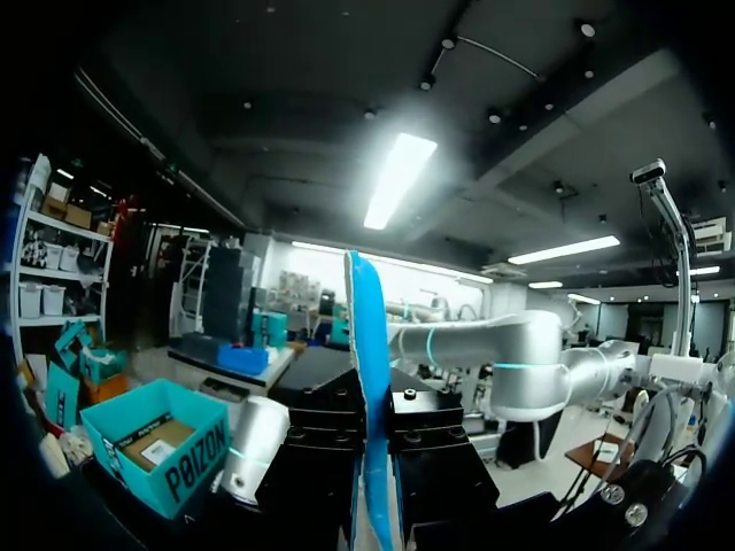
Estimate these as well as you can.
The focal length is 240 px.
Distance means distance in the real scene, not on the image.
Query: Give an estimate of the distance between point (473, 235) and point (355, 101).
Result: around 3.19 metres
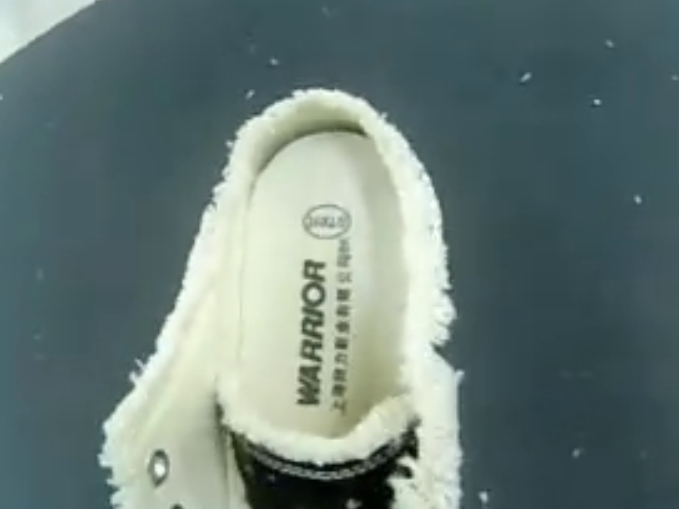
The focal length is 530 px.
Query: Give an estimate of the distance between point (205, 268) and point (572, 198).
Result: around 0.14 metres
